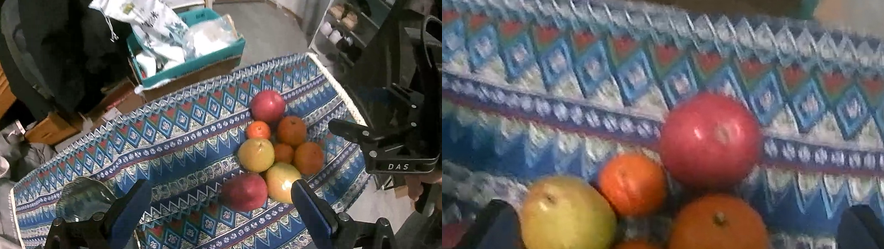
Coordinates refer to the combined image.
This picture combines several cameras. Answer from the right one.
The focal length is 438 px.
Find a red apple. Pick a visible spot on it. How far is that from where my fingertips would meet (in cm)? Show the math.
Where the fingertips would meet: pixel (678, 213), depth ≈ 12.9 cm
Red apple: pixel (710, 138), depth ≈ 28.1 cm
Forward = object depth - fingertip depth = 28.1 - 12.9 = 15.2 cm
Right of the fingertips ≈ 2.2 cm
Down from the fingertips ≈ -0.7 cm
Total distance = √(forward² + right² + down²) = √(15.2² + 2.2² + (-0.7)²) = 15.4 cm
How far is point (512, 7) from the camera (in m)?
0.378
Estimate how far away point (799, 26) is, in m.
0.370
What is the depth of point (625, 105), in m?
0.350
